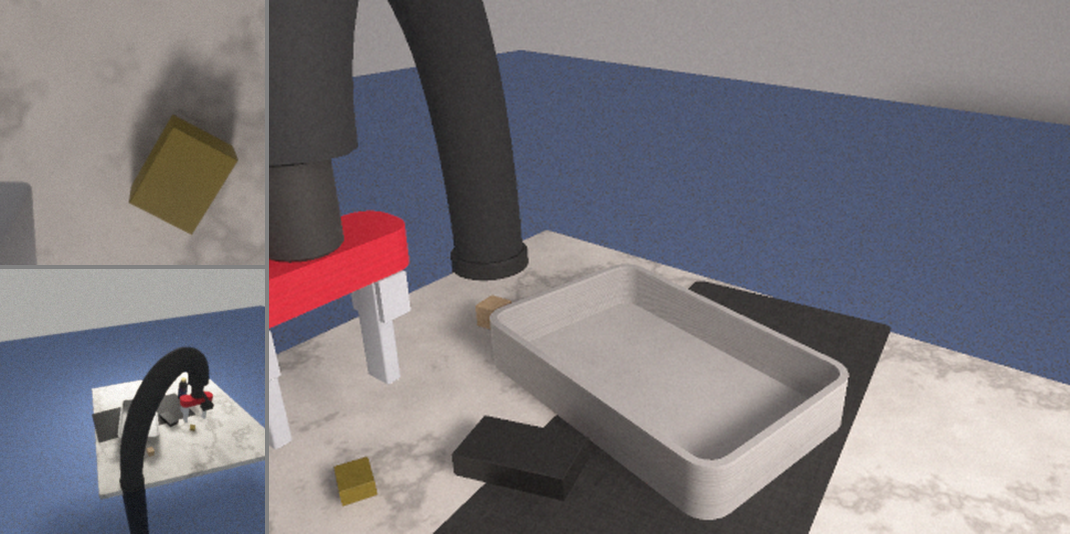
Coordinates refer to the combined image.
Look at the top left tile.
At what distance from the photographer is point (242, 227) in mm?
183

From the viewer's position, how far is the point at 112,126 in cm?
17.4

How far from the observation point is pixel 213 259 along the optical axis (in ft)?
0.617

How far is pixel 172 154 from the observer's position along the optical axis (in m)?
0.162

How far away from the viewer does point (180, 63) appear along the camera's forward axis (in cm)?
16.6
